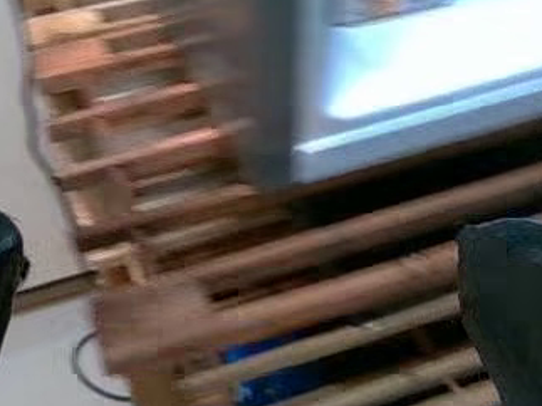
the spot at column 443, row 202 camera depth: 29.2 centimetres
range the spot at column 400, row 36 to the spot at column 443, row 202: 10.7 centimetres
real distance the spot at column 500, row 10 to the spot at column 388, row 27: 6.1 centimetres
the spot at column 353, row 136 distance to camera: 31.0 centimetres
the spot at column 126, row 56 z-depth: 39.4 centimetres
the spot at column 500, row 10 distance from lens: 36.9 centimetres
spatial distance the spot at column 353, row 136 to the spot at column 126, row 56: 15.9 centimetres
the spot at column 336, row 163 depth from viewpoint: 31.4 centimetres
